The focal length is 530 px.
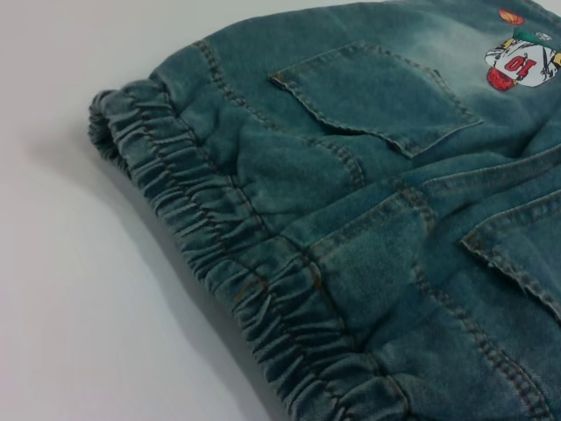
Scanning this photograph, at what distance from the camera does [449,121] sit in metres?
0.373

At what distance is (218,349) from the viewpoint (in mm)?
235

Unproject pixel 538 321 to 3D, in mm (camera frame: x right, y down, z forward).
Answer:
(131, 54, 268)

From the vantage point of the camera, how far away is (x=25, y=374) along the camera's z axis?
0.689ft

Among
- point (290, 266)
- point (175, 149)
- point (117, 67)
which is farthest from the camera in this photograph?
point (117, 67)

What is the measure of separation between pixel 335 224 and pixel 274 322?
0.064 metres

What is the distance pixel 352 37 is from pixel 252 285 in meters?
0.253

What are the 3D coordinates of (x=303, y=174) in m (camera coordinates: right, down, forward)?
(0.016, -0.021, 0.286)

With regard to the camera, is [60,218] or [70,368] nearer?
[70,368]

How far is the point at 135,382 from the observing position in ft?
0.714

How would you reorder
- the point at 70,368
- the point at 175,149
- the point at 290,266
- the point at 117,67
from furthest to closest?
the point at 117,67 > the point at 175,149 > the point at 290,266 > the point at 70,368

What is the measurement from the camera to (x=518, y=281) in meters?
0.281

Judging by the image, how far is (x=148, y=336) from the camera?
0.759 ft

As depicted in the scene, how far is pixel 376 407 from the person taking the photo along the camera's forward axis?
0.219 meters

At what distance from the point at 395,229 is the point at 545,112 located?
0.697ft

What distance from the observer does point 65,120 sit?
0.298m

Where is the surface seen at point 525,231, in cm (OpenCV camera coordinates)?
(14.3, 1.0, 30.8)

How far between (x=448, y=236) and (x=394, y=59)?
176mm

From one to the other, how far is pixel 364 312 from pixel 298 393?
0.049 metres

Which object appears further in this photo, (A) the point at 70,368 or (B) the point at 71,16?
(B) the point at 71,16

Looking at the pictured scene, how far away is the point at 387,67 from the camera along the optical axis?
40.1cm

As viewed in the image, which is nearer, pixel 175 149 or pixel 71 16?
pixel 175 149

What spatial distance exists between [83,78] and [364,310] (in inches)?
8.42
